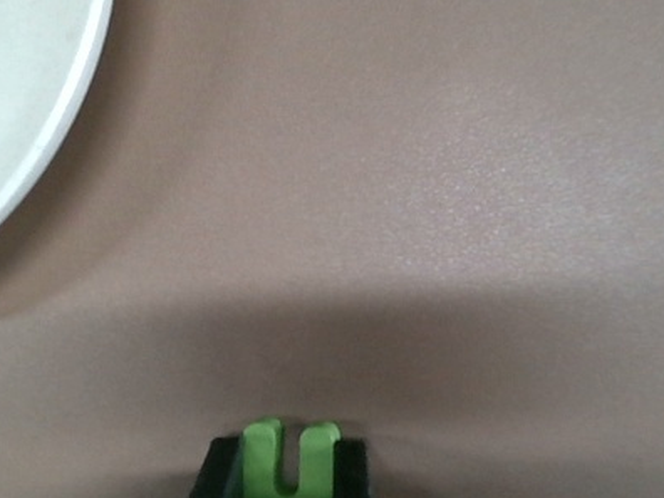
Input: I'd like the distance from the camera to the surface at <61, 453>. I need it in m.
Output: 0.175 meters
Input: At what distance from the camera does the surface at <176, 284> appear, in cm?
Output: 17.2 centimeters
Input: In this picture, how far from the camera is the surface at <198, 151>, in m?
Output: 0.173 meters
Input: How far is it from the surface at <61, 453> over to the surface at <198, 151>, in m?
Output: 0.090 meters
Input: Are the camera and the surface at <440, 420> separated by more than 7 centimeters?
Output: yes
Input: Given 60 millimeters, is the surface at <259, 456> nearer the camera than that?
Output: no
